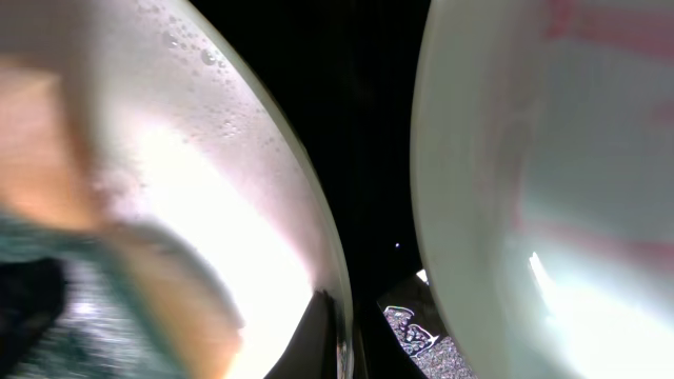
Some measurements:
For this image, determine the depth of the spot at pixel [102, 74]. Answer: 8.1 cm
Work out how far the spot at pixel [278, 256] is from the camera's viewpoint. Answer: 9.3 cm
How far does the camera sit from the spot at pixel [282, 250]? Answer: 9.2 cm
